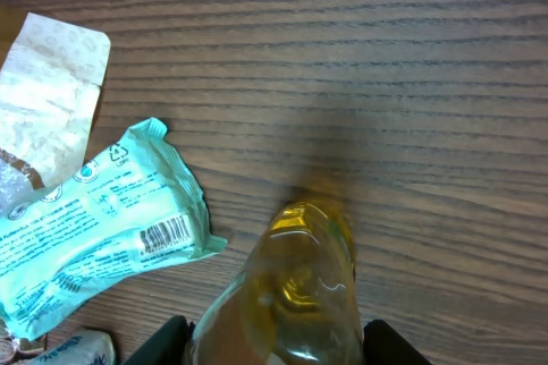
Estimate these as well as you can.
Would a 5 cm advance of the gripper push its fingertips past the spot where they're even with the teal packet located at (114, 226)? Write 1 for yes and 0 for no.
0

From the camera's view, to reach the bottle located at (272, 356), which way must the teal packet located at (114, 226) travel horizontally?
Right

Would moving the gripper to the right take it toward the barcode located at (167, 234)? Write 1 for yes and 0 for no.
0

On the screen, to get to the bottle located at (272, 356), which vertical direction does the teal packet located at (114, 226) need to take?
Down

